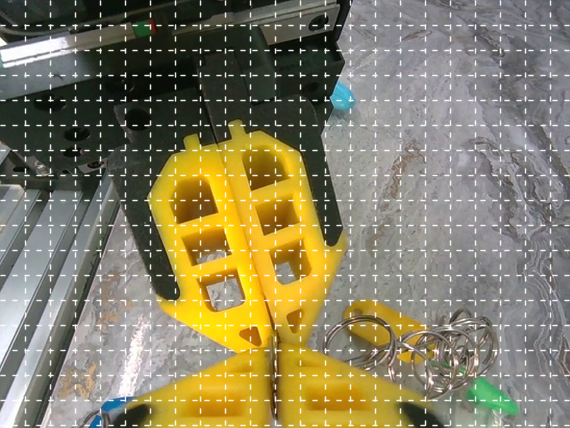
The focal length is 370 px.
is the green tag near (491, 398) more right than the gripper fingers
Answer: yes
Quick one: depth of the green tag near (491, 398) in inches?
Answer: approximately 6.6in
